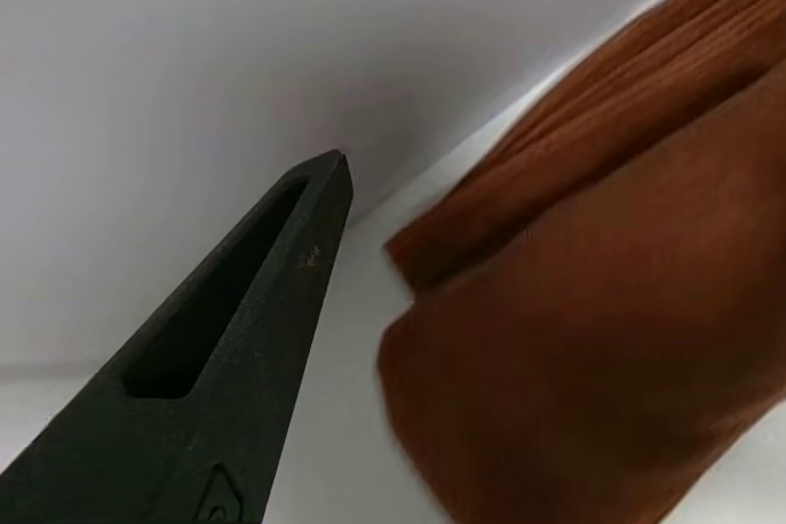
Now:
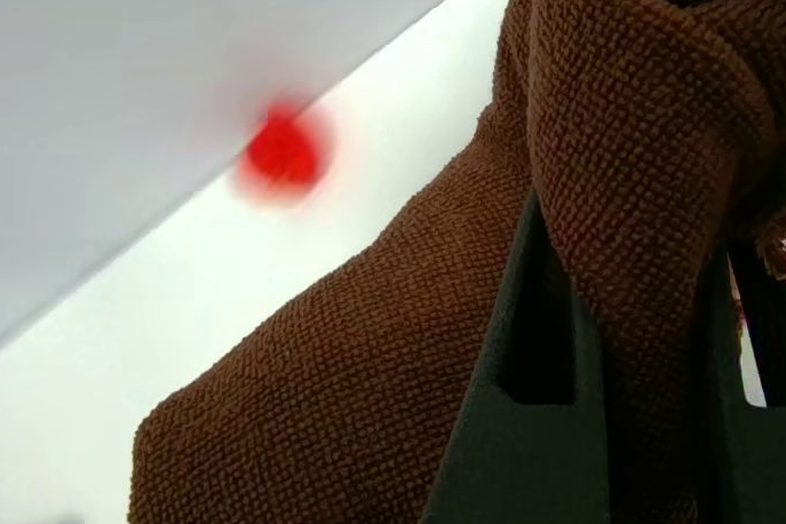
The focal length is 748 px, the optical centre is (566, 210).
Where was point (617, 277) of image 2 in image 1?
moved
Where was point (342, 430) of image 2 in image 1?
moved
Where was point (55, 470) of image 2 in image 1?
out of view
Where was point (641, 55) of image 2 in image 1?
moved
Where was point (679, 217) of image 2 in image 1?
moved
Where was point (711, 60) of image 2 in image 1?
moved
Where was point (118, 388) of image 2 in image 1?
out of view
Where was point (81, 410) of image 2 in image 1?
out of view
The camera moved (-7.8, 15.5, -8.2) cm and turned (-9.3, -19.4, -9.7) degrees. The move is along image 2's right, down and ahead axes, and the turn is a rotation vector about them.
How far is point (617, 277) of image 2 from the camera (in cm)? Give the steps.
Match in image 1: it moved, so can't triangulate
Depth ≈ 9.9 cm
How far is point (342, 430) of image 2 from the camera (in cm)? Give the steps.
Match in image 1: it moved, so can't triangulate
Depth ≈ 11.1 cm
